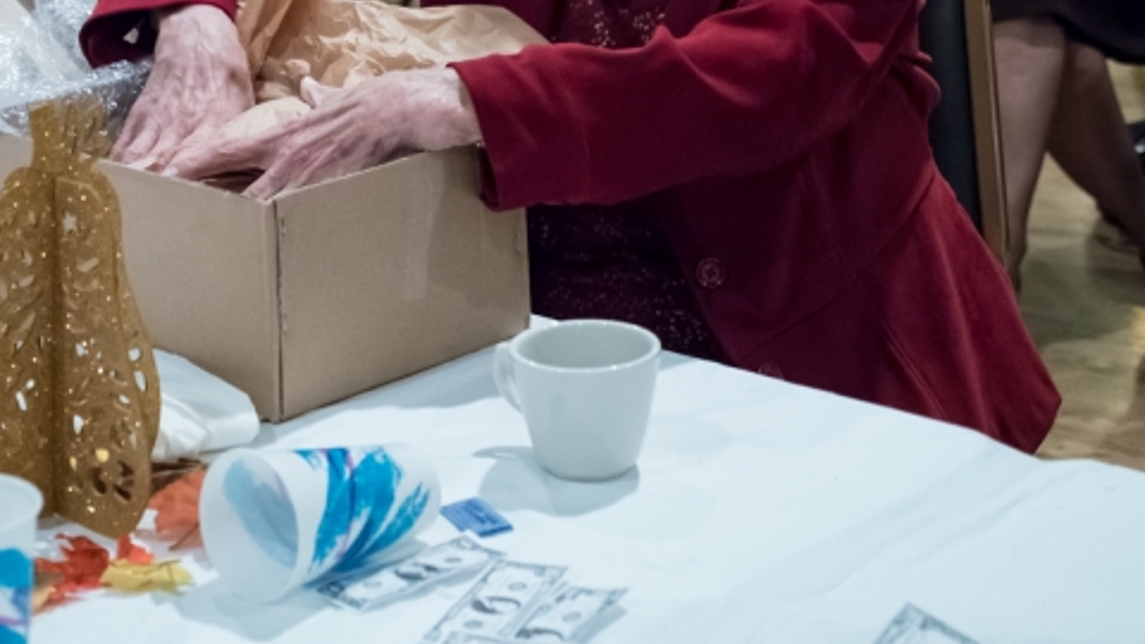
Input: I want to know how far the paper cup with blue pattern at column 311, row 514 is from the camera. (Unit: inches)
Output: Approximately 54.7 in
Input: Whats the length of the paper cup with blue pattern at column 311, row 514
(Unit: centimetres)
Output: Approximately 11.1 cm
